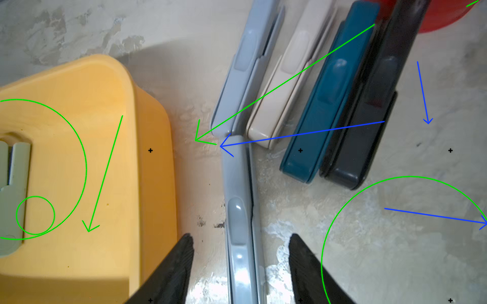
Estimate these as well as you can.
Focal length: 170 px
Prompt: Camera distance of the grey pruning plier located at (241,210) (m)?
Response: 0.137 metres

